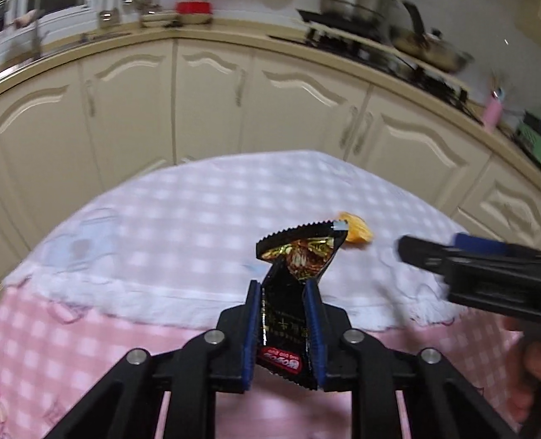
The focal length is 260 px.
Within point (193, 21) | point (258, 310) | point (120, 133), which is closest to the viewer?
point (258, 310)

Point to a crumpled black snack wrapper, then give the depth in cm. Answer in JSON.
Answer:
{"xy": [293, 273], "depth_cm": 12.2}

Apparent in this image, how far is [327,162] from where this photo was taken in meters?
0.306

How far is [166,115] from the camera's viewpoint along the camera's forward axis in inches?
40.98

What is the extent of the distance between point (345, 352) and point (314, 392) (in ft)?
0.284

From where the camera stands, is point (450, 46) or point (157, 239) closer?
point (157, 239)

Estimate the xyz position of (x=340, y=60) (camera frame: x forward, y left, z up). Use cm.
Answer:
(60.9, -19.3, 45.4)

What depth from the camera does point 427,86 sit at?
669 millimetres

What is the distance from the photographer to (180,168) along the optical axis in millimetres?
256

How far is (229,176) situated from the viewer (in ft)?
0.841

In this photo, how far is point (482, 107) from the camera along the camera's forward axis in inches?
30.01

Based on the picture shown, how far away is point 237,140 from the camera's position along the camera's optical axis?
978 mm

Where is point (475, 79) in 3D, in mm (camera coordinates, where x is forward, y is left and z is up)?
(739, -912, 639)

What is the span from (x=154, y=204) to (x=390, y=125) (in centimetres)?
67.1

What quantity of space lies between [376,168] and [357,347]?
769 millimetres

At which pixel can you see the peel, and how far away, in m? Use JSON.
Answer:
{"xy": [356, 228], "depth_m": 0.216}

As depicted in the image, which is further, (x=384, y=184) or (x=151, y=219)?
(x=384, y=184)

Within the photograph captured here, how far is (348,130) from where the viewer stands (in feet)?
2.378

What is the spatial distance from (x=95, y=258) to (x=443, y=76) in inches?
36.21

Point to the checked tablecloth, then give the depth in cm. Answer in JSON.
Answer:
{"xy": [179, 211], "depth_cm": 21.3}
